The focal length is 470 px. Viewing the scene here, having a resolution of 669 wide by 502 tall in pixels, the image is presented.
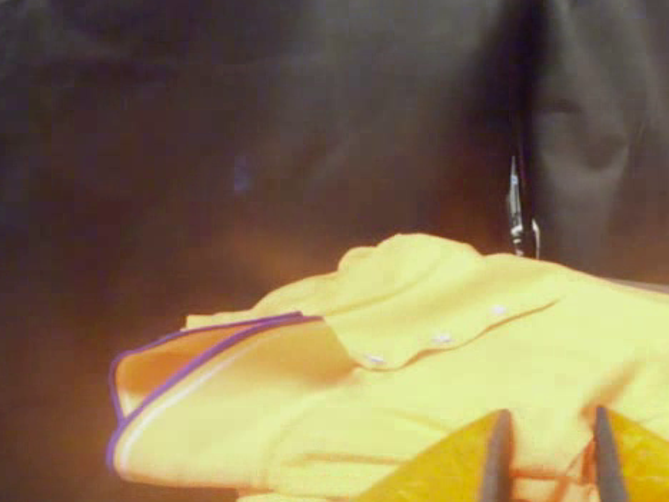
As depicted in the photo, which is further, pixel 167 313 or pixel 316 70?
pixel 167 313

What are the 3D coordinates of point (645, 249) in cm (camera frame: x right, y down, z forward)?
(36.7, 0.0, 46.9)

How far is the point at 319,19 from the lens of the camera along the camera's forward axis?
1.449ft

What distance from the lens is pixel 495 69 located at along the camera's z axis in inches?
18.54

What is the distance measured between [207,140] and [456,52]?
28.3cm

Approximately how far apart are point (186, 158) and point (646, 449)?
0.47 meters

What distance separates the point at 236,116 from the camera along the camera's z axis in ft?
1.50

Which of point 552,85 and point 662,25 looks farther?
point 552,85

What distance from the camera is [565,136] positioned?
49.4 cm

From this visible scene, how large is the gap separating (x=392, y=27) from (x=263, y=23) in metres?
0.14

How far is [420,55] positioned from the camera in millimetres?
454

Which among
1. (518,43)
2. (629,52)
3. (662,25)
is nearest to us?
(662,25)

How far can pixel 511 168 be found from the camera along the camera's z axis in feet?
1.77

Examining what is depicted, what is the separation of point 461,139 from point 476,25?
151mm

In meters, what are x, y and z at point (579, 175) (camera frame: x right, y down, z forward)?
(0.288, -0.106, 0.497)

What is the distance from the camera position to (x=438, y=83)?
465 millimetres

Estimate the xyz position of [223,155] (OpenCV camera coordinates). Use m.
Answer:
(-0.121, -0.104, 0.467)

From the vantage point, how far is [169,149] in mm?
456

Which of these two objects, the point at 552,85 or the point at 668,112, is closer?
the point at 668,112

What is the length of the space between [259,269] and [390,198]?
0.17 metres

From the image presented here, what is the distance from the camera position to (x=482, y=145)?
19.97 inches

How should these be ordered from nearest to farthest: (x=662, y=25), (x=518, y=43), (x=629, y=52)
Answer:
1. (x=662, y=25)
2. (x=629, y=52)
3. (x=518, y=43)

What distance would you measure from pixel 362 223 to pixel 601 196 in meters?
0.29
